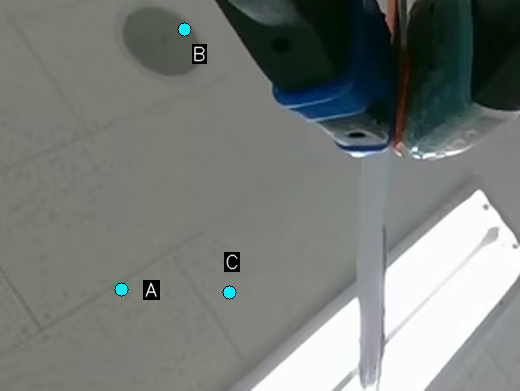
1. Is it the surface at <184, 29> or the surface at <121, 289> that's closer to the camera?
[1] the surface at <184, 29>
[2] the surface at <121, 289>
2
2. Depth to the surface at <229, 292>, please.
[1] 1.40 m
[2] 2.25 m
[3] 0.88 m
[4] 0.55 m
1
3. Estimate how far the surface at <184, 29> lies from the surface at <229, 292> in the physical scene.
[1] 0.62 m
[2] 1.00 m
1
